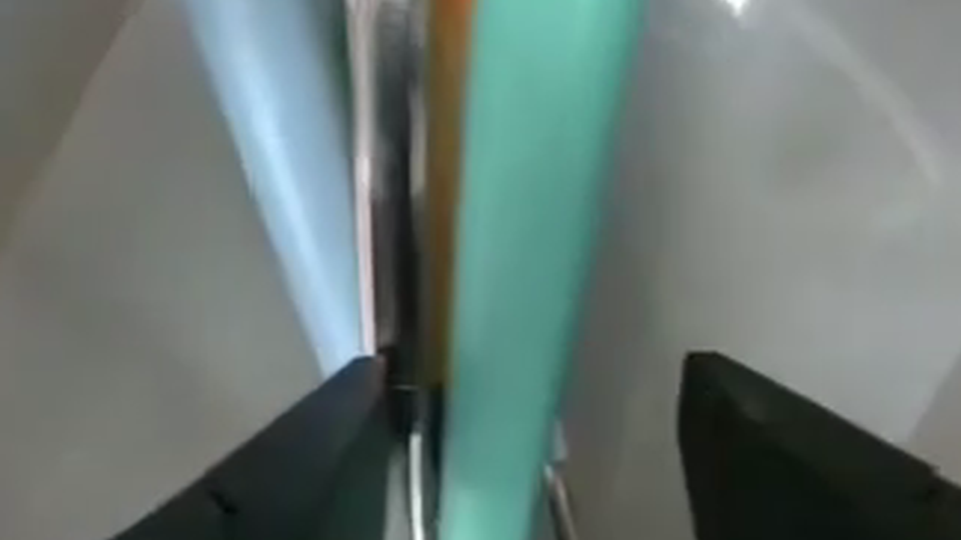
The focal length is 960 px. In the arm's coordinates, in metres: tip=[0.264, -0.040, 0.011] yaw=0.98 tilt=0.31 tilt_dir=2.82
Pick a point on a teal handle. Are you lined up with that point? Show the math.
Teal handle: pixel (535, 129)
Going straight down, the gripper lands at: (538, 393)
Offset right in the picture ≈ 0.000 m
Offset up in the picture ≈ 0.028 m
Picture right, in the arm's axes = (cos(yaw), sin(yaw)) = (cos(0.98), sin(0.98)) = (0.557, 0.830)
Picture up, in the arm's axes = (-sin(yaw), cos(yaw)) = (-0.830, 0.557)
Move = offset right · picture right + offset up · picture up = 0.000 · (0.557, 0.830) + 0.028 · (-0.830, 0.557) = (-0.023, 0.016) m
Target = tip + move = (0.264, -0.040) + (-0.023, 0.016) = (0.241, -0.024) m
Distance to move = √((-0.023)² + 0.016²) = 0.028 m
Lined up (within 0.02 m)? 0.028 ≥ 0.02, so no
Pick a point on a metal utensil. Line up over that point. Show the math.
Metal utensil: pixel (369, 40)
Going straight down, the gripper lands at: (538, 393)
Offset right in the picture ≈ -0.017 m
Offset up in the picture ≈ 0.038 m
Picture right, in the arm's axes = (cos(yaw), sin(yaw)) = (cos(0.98), sin(0.98)) = (0.557, 0.830)
Picture up, in the arm's axes = (-sin(yaw), cos(yaw)) = (-0.830, 0.557)
Move = offset right · picture right + offset up · picture up = -0.017 · (0.557, 0.830) + 0.038 · (-0.830, 0.557) = (-0.041, 0.007) m
Target = tip + move = (0.264, -0.040) + (-0.041, 0.007) = (0.223, -0.033) m
Distance to move = √((-0.041)² + 0.007²) = 0.042 m
Lined up before moving (within 0.02 m)? 0.042 ≥ 0.02, so no
